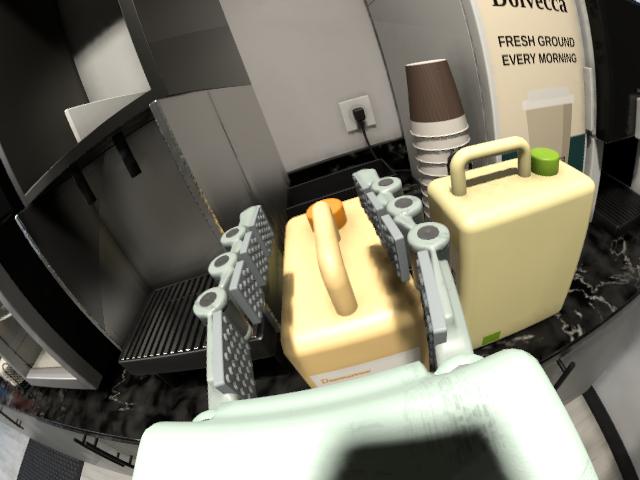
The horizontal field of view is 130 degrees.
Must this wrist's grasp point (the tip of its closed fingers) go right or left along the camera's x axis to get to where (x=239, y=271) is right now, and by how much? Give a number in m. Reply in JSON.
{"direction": "left", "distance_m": 0.029}

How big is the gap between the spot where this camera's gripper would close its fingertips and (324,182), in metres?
0.417

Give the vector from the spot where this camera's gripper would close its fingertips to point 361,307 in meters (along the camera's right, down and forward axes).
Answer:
(0.028, 0.051, 0.015)

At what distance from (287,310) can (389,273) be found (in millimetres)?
72

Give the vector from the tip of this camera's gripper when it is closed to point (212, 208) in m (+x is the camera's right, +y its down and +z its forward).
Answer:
(-0.089, -0.016, 0.080)

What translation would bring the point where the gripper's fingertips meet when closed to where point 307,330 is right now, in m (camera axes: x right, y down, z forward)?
(-0.004, 0.065, 0.014)

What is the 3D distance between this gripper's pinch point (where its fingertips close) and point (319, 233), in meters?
0.021

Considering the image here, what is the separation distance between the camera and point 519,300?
0.811 feet

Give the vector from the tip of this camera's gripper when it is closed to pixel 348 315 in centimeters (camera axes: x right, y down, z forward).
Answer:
(2.0, 5.6, 1.3)

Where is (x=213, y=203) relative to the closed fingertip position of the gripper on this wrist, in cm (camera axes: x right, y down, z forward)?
(-9.0, -2.1, 8.4)

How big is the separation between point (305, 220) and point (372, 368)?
155mm

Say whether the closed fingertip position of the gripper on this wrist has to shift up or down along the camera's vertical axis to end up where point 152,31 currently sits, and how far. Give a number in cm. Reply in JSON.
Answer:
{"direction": "up", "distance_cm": 17.4}

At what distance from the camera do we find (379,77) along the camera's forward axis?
641 millimetres

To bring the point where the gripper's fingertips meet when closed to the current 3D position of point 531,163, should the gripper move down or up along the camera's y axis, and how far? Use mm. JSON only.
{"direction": "up", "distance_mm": 64}

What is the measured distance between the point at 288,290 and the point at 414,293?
88 millimetres

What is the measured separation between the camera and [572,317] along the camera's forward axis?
0.860 ft

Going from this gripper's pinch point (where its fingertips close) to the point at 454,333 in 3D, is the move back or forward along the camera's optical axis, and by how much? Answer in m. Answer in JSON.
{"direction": "back", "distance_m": 0.086}

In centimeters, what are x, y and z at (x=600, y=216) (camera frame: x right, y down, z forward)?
(52.2, -4.4, 33.7)

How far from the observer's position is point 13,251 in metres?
0.283

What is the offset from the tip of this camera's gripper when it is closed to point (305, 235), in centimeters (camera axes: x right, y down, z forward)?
(-0.9, 0.7, 10.4)
